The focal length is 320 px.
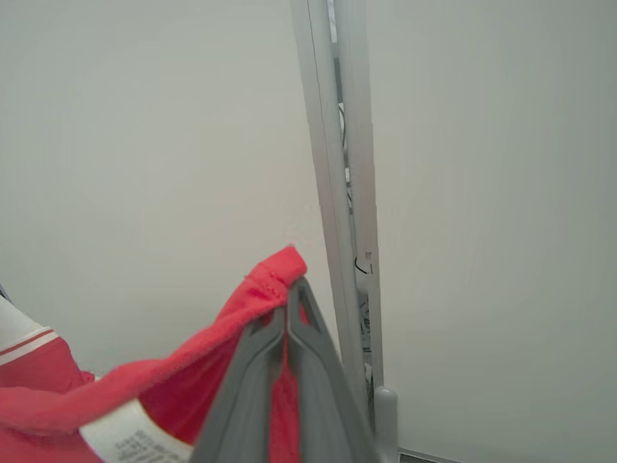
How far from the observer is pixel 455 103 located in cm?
31.5

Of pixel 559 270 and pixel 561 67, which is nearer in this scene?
pixel 561 67

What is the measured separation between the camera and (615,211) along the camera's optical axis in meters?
0.311

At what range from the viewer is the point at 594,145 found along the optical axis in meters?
0.297

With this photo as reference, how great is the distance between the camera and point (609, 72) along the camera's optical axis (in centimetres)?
27.6

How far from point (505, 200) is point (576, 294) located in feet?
0.440

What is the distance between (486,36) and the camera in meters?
0.289

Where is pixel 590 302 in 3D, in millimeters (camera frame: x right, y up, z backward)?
(302, -76, -349)

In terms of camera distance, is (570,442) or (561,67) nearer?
(561,67)

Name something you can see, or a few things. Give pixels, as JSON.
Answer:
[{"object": "white label", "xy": [128, 436]}, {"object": "metal post", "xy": [340, 192]}, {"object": "garment", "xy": [33, 380]}]

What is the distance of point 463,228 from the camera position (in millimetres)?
357

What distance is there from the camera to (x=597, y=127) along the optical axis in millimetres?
292

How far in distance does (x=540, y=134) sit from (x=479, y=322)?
0.218 meters

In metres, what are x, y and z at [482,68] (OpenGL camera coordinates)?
(0.152, 0.143, -0.299)

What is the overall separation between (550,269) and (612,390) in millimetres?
185

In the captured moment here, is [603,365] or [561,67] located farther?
[603,365]

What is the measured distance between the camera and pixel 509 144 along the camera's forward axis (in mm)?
316

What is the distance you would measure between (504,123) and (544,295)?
0.640 feet
